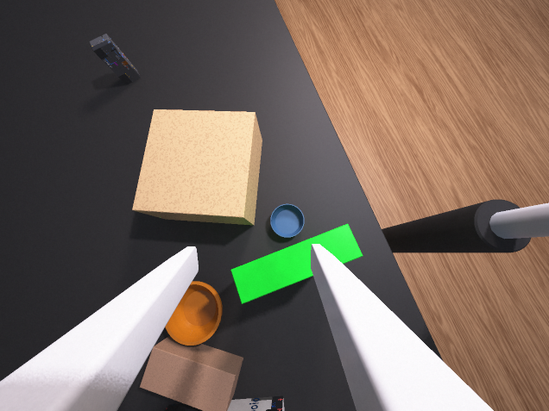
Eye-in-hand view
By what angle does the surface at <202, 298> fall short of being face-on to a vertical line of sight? About 0 deg
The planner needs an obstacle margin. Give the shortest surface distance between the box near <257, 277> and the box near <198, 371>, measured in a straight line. About 12 cm
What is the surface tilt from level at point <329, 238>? About 0 deg
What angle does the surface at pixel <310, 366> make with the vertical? About 90 deg
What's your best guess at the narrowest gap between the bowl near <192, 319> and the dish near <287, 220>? About 14 cm
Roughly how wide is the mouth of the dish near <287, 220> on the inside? About 6 cm
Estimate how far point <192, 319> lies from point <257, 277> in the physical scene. About 23 cm
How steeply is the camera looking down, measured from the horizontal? About 77 deg
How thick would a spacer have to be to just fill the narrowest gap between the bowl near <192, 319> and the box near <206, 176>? About 10 cm
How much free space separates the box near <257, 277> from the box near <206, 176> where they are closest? About 7 cm
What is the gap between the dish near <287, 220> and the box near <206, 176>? About 3 cm
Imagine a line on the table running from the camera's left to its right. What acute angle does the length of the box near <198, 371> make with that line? About 15 deg
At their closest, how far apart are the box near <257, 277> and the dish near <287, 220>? About 2 cm
